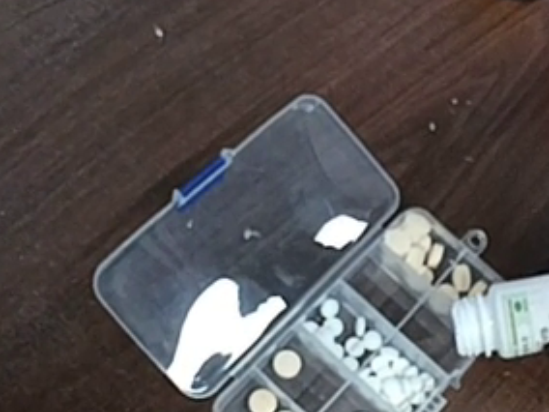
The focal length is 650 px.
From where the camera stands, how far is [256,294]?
10.52 inches

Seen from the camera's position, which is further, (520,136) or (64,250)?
(520,136)

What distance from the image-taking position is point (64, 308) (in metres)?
0.27

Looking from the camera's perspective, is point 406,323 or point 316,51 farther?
point 316,51

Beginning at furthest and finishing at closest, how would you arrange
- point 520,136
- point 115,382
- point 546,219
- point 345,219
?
1. point 520,136
2. point 546,219
3. point 345,219
4. point 115,382

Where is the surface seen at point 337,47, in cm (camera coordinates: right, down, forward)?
(3.2, -8.5, 34.0)

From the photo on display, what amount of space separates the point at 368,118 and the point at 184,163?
9.3 cm

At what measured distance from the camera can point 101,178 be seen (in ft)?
0.98

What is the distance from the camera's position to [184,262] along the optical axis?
0.26 metres

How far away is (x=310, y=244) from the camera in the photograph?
276mm

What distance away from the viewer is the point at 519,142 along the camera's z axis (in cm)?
32.1

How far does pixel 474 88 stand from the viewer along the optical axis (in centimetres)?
33.4

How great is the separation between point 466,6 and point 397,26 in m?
0.05

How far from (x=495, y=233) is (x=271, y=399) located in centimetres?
13.3

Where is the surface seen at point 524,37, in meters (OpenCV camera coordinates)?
(0.144, -0.101, 0.354)

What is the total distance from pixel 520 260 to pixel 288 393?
0.13 meters

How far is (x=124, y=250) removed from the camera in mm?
253

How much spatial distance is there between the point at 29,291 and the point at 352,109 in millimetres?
177

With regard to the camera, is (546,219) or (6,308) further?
(546,219)

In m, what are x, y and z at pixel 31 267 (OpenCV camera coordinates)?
(-0.109, 0.026, 0.278)

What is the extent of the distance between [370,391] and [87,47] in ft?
0.74

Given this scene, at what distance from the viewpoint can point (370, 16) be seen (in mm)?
351

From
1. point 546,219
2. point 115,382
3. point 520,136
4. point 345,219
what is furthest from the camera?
point 520,136
